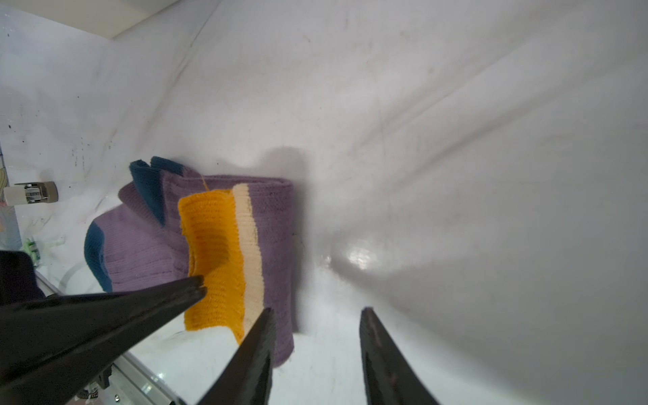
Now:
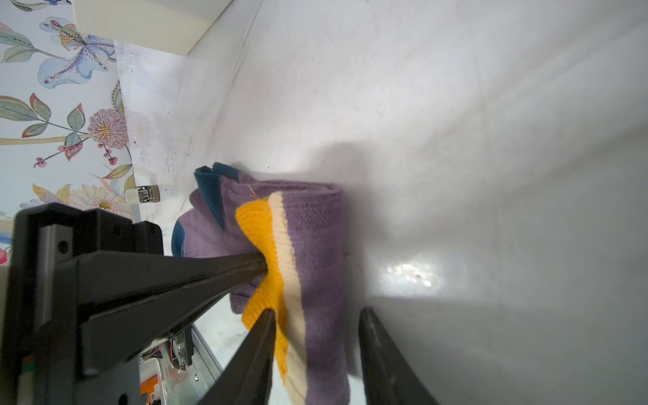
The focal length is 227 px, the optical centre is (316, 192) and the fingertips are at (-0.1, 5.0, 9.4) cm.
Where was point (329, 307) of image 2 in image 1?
[283, 272]
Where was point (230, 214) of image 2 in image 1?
[172, 207]
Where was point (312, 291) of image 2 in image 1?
[271, 261]
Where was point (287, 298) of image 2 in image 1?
[246, 272]
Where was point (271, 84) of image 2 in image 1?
[222, 88]
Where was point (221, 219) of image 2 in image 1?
[161, 214]
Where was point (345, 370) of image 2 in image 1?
[290, 324]
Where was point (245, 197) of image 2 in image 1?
[193, 190]
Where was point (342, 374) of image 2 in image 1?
[289, 327]
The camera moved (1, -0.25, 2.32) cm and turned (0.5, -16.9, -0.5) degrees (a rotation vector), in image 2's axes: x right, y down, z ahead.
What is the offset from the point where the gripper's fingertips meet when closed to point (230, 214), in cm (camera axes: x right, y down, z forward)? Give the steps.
Same point in image 1: (172, 207)
Lens distortion: small
With the camera's turn undone = (172, 207) rotated by (-0.5, 16.9, 0.5) degrees = (253, 206)
Parallax in x = 253 - 230 = 23 px
Pixels from centre = 253 - 316 = -63 px
Depth = (focal length · move right - pixels from centre · move ahead) / parallax = (227 · 1 - (-63) · 2.32) / 23 = (227 - (-146.16)) / 23 = 373.16 / 23 = 16.2 cm
Right of the camera ≈ -6.2 cm
Down from the camera ≈ 1.4 cm
From the fingertips = (right, down, depth) - fingertips = (-6.2, 1.4, 16.2) - (-0.1, 5.0, 9.4) = (-6.1, -3.6, 6.8) cm
If I closed now, would that point be between the fingertips? no
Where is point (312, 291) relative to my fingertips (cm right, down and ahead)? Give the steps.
Same point in image 1: (271, 261)
Lens distortion: small
With the camera's turn undone = (271, 261) rotated by (-0.5, 16.9, 0.5) degrees = (338, 262)
Parallax in y = 262 - 291 = -29 px
Pixels from centre = 262 - 192 = 70 px
Depth = (focal length · move down - pixels from centre · move ahead) / parallax = (227 · (-0.25) - 70 · 2.32) / (-29) = (-56.75 - 162.4) / (-29) = -219.15 / (-29) = 7.6 cm
Right of the camera ≈ -0.1 cm
Down from the camera ≈ 3.1 cm
From the fingertips = (right, down, depth) - fingertips = (-0.1, 3.1, 7.6) - (-0.1, 5.0, 9.4) = (0.0, -1.9, -1.8) cm
If I closed now, would that point be between the fingertips? no
